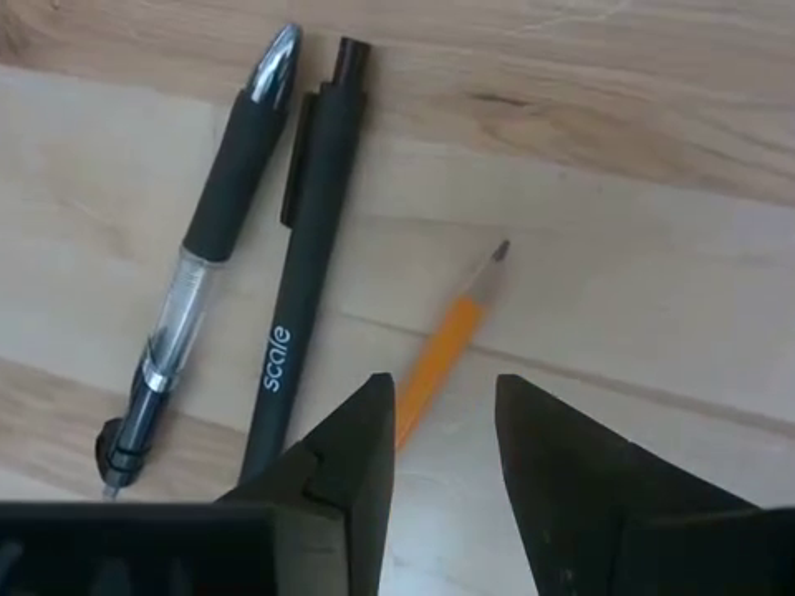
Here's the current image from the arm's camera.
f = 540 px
forward distance from fingertips along the gripper's axis to the orange pencil at <448, 348> - 17 mm
the orange pencil at <448, 348> lateral displacement from the gripper axis - Right by 2 mm
